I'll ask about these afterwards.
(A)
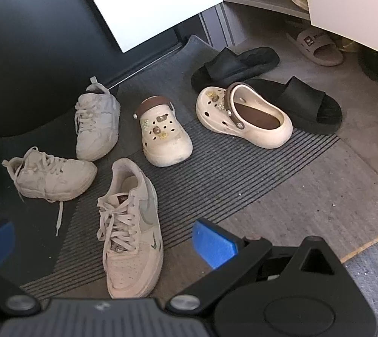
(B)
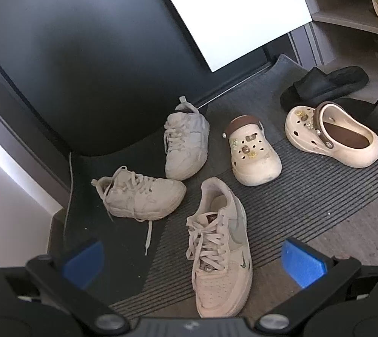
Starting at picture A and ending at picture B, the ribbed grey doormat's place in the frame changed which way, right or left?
right
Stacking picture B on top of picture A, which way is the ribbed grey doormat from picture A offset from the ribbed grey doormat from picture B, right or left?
left
